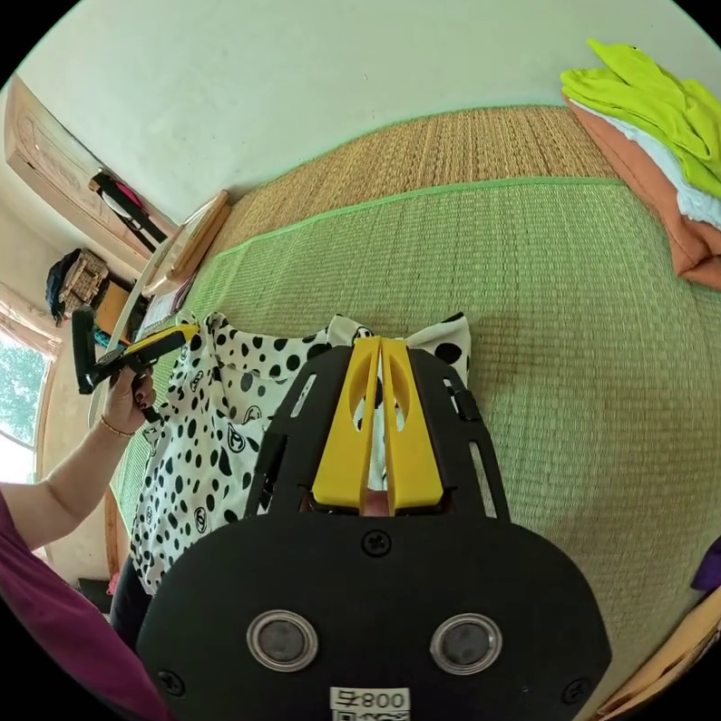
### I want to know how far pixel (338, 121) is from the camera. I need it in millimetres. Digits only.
369

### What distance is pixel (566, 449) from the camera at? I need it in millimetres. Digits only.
117

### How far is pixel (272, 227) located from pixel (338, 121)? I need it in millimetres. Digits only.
265

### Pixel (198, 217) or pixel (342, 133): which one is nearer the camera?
pixel (342, 133)

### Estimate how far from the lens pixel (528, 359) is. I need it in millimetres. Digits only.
148

